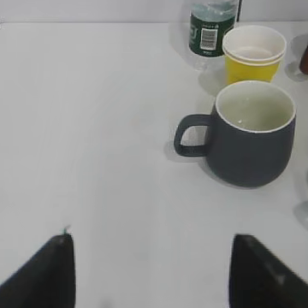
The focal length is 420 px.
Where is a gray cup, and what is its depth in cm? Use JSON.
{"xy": [252, 133], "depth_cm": 38.0}
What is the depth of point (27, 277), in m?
0.09
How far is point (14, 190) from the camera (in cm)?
44.5
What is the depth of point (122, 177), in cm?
45.4
